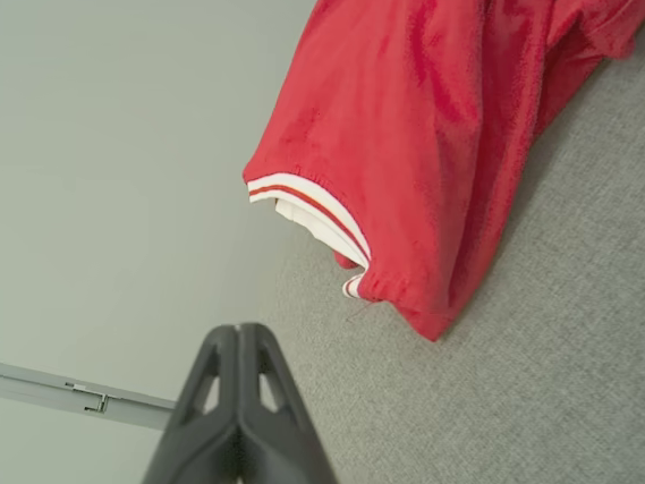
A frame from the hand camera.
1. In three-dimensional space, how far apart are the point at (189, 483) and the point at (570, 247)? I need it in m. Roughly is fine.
0.16
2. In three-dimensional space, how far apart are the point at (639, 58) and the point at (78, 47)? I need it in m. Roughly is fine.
0.56
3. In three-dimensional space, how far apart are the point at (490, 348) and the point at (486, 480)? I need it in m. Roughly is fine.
0.05
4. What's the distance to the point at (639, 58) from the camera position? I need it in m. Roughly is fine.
0.20
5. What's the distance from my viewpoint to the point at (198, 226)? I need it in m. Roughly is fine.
0.74
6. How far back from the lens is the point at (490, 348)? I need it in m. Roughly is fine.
0.21
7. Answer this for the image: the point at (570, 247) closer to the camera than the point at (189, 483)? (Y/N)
N
